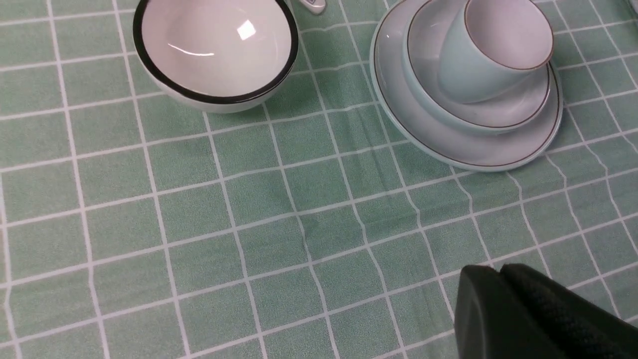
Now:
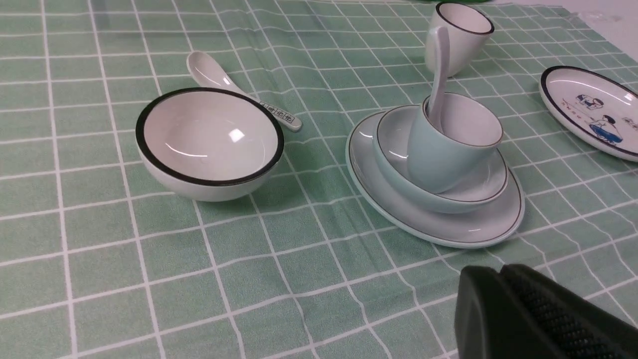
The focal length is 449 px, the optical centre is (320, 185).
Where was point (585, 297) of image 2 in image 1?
[595, 226]
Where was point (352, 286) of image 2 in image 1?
[357, 205]
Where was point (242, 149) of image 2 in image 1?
[253, 50]
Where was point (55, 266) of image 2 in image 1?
[66, 172]
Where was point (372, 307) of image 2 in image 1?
[373, 229]
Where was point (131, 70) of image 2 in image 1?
out of view
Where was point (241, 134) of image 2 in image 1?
[252, 30]
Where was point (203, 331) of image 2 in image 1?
[208, 244]
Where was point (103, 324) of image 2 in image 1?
[115, 233]
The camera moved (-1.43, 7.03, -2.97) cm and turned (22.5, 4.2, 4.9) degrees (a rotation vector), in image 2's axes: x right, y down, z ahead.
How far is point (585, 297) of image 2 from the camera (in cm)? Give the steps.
Same point in image 1: (595, 226)
Lens distortion: small
With the camera's turn undone = (595, 226) rotated by (-22.5, -4.2, -4.9) degrees = (589, 389)
Disparity in y = 389 - 297 = 92 px
Pixels from centre = 389 - 185 = 204 px
Depth = (focal length * move down - pixels from centre * move ahead) / disparity = (449 * 7.03 - 204 * (-2.97)) / 92 = (3156.47 - (-605.88)) / 92 = 3762.35 / 92 = 40.9 cm
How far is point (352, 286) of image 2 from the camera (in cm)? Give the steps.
Same point in image 1: (357, 205)
Lens distortion: small
With the camera's turn undone = (357, 205) rotated by (-22.5, -4.2, -4.9) degrees = (336, 392)
Disparity in y = 392 - 286 = 106 px
Pixels from centre = 392 - 185 = 207 px
Depth = (focal length * move down - pixels from centre * move ahead) / disparity = (449 * 7.03 - 207 * (-2.97)) / 106 = (3156.47 - (-614.79)) / 106 = 3771.26 / 106 = 35.6 cm
